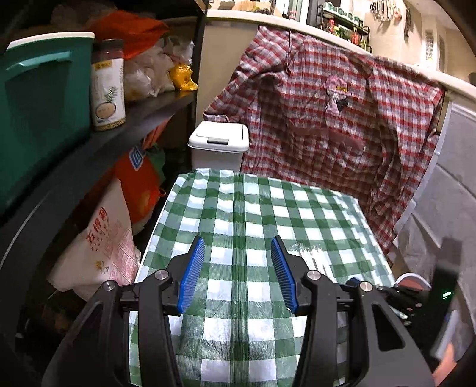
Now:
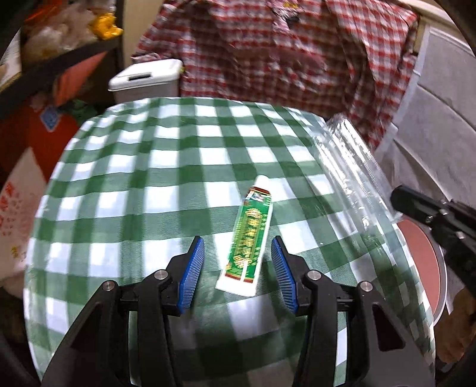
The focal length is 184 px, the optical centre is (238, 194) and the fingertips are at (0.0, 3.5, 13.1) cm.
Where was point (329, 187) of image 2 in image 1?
[353, 258]
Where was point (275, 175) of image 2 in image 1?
[321, 249]
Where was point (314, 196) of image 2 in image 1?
[342, 263]
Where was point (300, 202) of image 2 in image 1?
[334, 267]
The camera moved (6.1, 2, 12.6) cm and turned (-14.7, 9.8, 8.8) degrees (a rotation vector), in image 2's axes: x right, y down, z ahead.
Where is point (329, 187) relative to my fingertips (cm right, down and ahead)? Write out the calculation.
Match in image 1: (353, 258)
Lens distortion: too large to triangulate
Estimated depth ≈ 20.7 cm
Right of the camera ≈ 11.2 cm
Down from the camera ≈ -0.8 cm
From the fingertips = (right, down, depth) - fingertips = (11.2, -0.8, 20.7) - (0.0, 3.5, 13.1) = (11.2, -4.3, 7.6) cm
Between the fingers? no
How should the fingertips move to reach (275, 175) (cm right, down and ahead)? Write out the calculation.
Match in image 1: (321, 249)
Lens distortion: too large to triangulate
Estimated depth ≈ 20.6 cm
Right of the camera ≈ 4.3 cm
Down from the camera ≈ -2.1 cm
From the fingertips = (right, down, depth) - fingertips = (4.3, -2.1, 20.6) - (0.0, 3.5, 13.1) = (4.3, -5.6, 7.5) cm
Between the fingers? no
